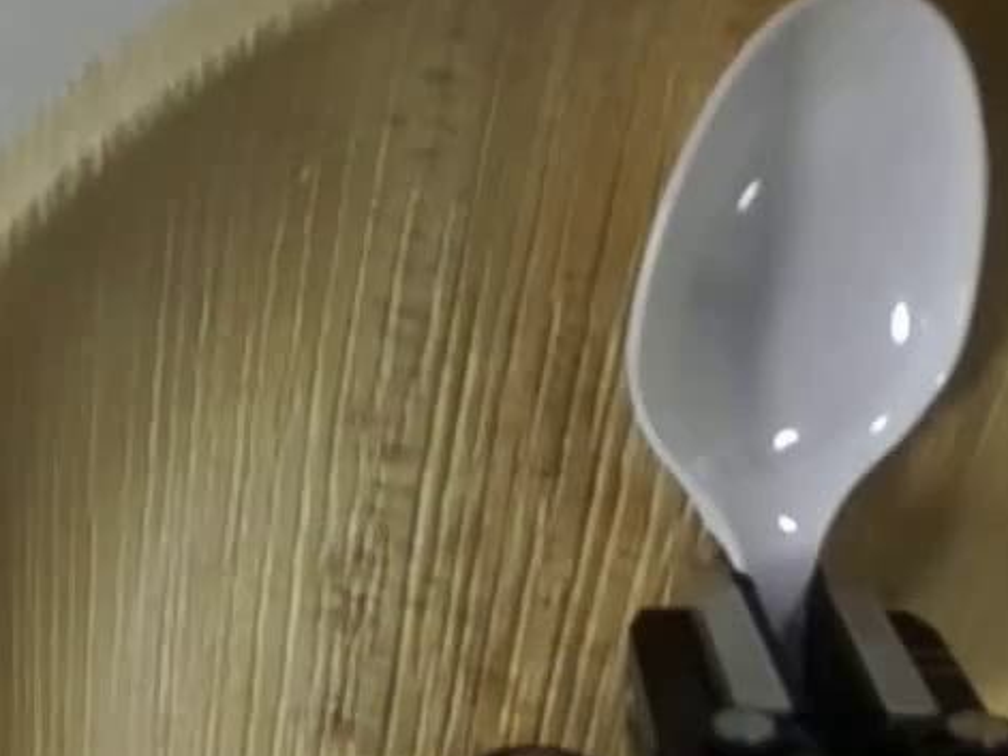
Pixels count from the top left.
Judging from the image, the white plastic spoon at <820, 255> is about 56 mm long.
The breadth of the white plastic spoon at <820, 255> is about 36 mm.
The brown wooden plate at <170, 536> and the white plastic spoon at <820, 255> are 81 mm apart.
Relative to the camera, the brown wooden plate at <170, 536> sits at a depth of 172 mm.
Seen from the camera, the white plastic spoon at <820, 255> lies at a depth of 154 mm.
